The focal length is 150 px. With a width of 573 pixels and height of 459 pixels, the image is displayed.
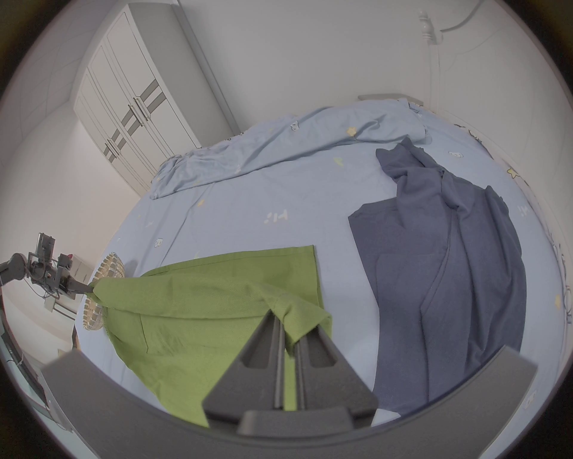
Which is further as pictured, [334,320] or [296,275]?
[296,275]

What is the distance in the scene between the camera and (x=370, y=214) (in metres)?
0.242

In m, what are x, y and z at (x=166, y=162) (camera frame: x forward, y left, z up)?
(0.845, 0.817, 0.462)

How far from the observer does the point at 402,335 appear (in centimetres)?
12.7

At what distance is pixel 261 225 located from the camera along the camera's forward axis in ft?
1.025

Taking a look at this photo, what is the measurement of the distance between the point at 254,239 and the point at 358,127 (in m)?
0.449

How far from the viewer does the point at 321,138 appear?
1.406 feet

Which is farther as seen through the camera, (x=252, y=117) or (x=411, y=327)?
(x=252, y=117)

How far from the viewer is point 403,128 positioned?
0.340 meters

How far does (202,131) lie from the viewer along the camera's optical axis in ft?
3.296

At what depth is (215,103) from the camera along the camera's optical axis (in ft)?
3.573

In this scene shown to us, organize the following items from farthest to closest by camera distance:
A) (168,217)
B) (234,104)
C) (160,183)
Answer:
(234,104) > (160,183) > (168,217)

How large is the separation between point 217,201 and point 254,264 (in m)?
0.276

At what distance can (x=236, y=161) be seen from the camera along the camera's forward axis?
0.507 metres

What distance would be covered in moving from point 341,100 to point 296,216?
131.9 centimetres

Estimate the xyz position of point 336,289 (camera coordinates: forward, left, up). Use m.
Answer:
(0.194, -0.068, -0.080)

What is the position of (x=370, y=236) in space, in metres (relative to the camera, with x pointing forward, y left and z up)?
(0.220, -0.130, -0.010)

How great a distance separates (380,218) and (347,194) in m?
0.089

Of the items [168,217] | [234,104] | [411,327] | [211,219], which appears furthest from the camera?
[234,104]

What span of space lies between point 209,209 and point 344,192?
0.364m

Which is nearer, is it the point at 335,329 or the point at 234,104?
the point at 335,329

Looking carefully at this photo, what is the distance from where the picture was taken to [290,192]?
13.74 inches

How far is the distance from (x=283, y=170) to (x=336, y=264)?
0.316 m
